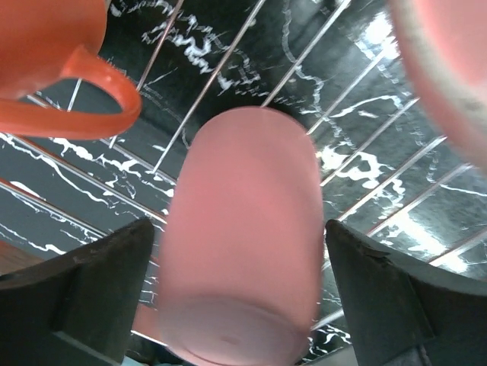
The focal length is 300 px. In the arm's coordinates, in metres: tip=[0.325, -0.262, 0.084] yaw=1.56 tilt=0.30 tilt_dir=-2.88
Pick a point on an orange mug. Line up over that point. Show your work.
Orange mug: pixel (51, 38)
Going straight down, the gripper lands at: (240, 224)
Gap right in the image: about -0.072 m
Gap up in the image: about 0.083 m
Image right, in the arm's axes = (cos(yaw), sin(yaw)) = (cos(1.56), sin(1.56)) = (0.011, 1.000)
Image up, in the arm's axes = (-sin(yaw), cos(yaw)) = (-1.000, 0.011)
Move = gap right * image right + gap up * image up = -0.072 * (0.011, 1.000) + 0.083 * (-1.000, 0.011) = (-0.084, -0.071) m
New position = tip + move = (0.325, -0.262) + (-0.084, -0.071) = (0.241, -0.333) m
Distance to move = sqrt((-0.084)^2 + (-0.071)^2) = 0.110 m
Lined up before the move (within 0.02 m)? 0.110 >= 0.02, so no
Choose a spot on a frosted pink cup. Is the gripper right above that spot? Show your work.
Frosted pink cup: pixel (240, 257)
Going straight down, the gripper lands at: (240, 224)
Gap right in the image: about 0.004 m
Gap up in the image: about 0.021 m (measured in the arm's xy plane; from this camera angle, the point appears below the landing spot)
Image right, in the arm's axes = (cos(yaw), sin(yaw)) = (cos(1.56), sin(1.56)) = (0.011, 1.000)
Image up, in the arm's axes = (-sin(yaw), cos(yaw)) = (-1.000, 0.011)
Move = gap right * image right + gap up * image up = 0.004 * (0.011, 1.000) + 0.021 * (-1.000, 0.011) = (-0.021, 0.004) m
New position = tip + move = (0.325, -0.262) + (-0.021, 0.004) = (0.304, -0.258) m
Distance to move = sqrt((-0.021)^2 + 0.004^2) = 0.021 m
Lined up (within 0.02 m)? 0.021 >= 0.02, so no
